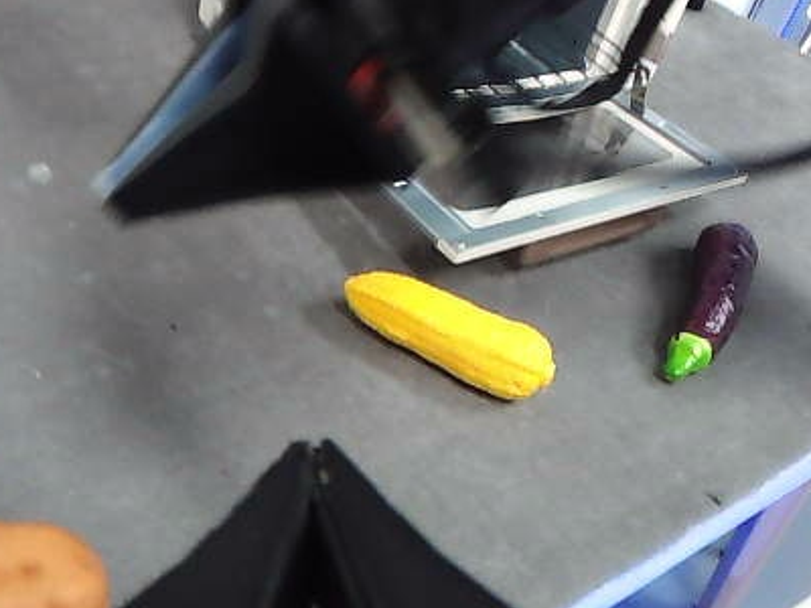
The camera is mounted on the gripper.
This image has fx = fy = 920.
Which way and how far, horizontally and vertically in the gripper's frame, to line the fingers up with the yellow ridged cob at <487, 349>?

10.1 cm to the right, 15.0 cm down

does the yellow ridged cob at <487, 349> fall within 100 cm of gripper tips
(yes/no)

yes

